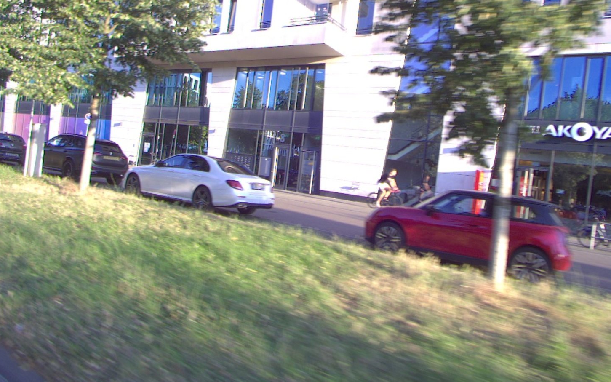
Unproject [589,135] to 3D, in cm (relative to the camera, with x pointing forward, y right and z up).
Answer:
(1524, 1095, 203)

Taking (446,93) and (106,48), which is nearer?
(446,93)

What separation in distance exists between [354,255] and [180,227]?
11.2 ft

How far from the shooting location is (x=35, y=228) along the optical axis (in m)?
6.35

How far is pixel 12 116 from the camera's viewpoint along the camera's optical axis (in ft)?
145

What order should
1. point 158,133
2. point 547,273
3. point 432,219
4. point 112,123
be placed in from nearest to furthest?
point 547,273
point 432,219
point 158,133
point 112,123

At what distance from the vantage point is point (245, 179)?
10.6 m

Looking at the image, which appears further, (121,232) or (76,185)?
(76,185)

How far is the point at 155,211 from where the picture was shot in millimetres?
9376

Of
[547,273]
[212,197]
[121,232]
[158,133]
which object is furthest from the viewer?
[158,133]

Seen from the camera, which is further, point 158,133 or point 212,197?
point 158,133

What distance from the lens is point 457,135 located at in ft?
18.0

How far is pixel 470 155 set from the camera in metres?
6.28

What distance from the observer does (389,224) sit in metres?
8.02

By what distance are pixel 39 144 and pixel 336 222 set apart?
378 inches

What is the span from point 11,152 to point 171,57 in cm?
1277

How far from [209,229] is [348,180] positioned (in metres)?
14.1

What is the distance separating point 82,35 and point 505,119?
32.6ft

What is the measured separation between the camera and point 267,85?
24.9 meters

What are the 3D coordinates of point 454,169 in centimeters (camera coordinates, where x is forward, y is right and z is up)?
(1824, 669, 94)

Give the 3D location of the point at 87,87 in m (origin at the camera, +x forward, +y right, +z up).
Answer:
(10.46, -5.28, 2.43)

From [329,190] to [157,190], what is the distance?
11.5 metres

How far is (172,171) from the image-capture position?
1151 centimetres
